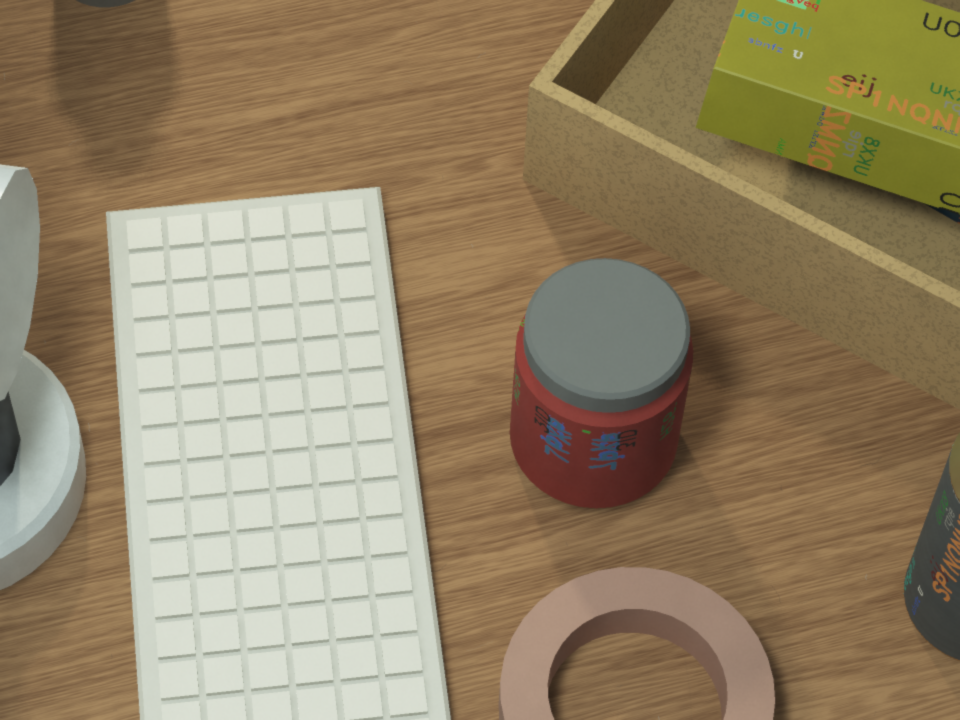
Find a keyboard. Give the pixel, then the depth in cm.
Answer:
[271,464], 117.1 cm

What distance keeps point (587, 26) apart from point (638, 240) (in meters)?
0.11

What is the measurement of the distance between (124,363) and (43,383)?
1.77 inches

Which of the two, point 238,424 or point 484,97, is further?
point 484,97

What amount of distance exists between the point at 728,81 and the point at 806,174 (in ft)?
0.36

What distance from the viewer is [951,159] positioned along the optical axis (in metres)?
1.18

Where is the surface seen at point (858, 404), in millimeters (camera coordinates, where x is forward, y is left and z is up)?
(1210, -174, -20)

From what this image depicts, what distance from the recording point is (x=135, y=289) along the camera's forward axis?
1.21m

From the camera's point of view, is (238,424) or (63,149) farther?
(63,149)

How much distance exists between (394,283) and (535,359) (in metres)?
0.15

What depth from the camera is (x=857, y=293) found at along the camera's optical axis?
118.5 centimetres

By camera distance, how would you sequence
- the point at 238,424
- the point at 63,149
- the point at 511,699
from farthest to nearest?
the point at 63,149 → the point at 238,424 → the point at 511,699

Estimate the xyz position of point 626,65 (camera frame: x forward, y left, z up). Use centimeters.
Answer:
(130.4, -7.3, 14.6)

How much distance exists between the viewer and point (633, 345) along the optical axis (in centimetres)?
110.7

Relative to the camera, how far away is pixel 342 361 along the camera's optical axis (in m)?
1.20

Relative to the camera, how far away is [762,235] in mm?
1193

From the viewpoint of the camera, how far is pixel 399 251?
1.25 metres

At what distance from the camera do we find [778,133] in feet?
3.92
